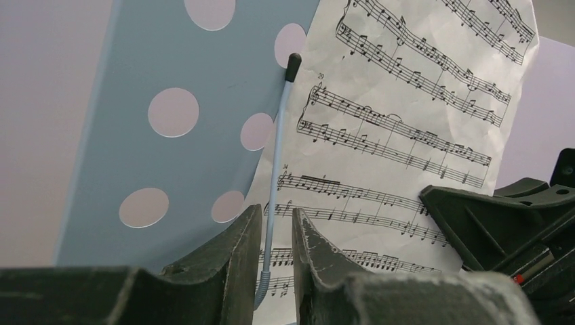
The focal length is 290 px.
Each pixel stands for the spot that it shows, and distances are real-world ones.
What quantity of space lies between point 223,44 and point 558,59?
0.683 meters

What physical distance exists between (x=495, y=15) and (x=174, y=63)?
0.716 ft

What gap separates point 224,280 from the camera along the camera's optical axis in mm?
76

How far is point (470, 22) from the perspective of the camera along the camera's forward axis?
193 millimetres

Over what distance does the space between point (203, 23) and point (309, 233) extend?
0.280ft

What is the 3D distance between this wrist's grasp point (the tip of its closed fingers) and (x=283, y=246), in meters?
0.043

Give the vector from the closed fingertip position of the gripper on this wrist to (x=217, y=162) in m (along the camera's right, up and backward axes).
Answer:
(-0.026, 0.025, 0.016)

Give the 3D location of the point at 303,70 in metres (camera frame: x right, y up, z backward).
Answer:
(0.006, 0.047, -0.146)

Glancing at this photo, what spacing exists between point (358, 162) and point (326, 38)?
8.0cm

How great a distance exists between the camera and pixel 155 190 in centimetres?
11.9

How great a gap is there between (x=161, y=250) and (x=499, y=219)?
24.3cm

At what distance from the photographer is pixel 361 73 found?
0.166m

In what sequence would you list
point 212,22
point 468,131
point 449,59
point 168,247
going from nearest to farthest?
point 212,22, point 168,247, point 449,59, point 468,131

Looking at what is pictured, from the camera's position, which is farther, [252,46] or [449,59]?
[449,59]

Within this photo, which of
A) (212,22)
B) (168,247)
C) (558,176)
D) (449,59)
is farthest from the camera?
(558,176)

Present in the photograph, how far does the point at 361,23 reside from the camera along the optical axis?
5.97 inches

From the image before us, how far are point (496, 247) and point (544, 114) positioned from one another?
0.479 metres

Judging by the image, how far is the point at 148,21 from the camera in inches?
3.80

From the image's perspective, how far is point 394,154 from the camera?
0.666ft

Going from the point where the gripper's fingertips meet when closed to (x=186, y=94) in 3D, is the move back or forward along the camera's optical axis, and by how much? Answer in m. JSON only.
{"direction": "back", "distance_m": 0.036}

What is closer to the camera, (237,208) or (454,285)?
(454,285)

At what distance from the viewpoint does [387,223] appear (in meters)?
0.225

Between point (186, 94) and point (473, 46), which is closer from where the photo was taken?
point (186, 94)

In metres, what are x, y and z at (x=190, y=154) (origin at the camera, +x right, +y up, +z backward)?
(-0.042, 0.004, -0.123)

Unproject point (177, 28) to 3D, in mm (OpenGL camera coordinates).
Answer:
(-40, 47, -102)

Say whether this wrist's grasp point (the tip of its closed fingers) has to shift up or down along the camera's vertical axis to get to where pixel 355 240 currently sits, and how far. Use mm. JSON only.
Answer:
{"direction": "down", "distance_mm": 32}

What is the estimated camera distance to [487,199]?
0.739 feet
